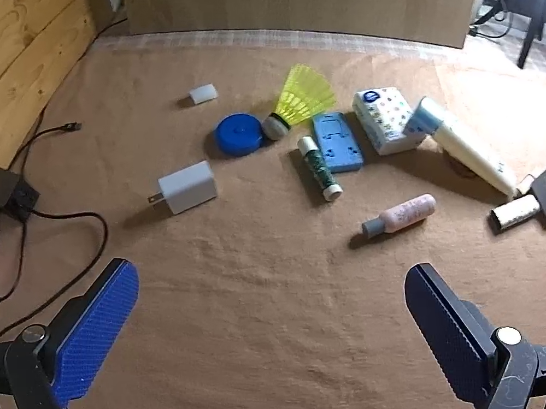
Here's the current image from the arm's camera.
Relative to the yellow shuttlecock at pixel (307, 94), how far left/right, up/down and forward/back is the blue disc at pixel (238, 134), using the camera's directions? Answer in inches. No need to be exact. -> left by 3 inches, down by 2 inches and forward by 0 inches
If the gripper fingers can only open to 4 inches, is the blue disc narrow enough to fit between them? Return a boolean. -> true
